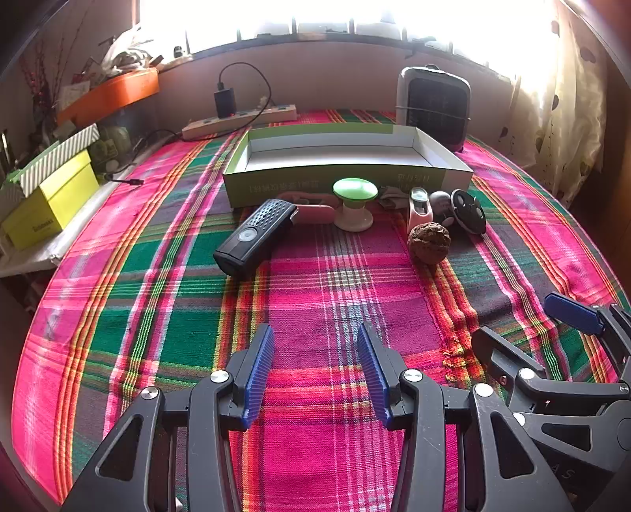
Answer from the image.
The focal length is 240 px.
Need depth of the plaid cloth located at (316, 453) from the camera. Roughly 8.6 cm
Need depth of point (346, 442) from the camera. Roughly 8.9 cm
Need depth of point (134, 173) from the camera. Roughly 32.8 cm
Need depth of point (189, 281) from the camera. Roughly 15.7 cm
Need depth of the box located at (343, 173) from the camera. Roughly 19.3 cm
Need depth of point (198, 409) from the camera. Roughly 5.9 cm
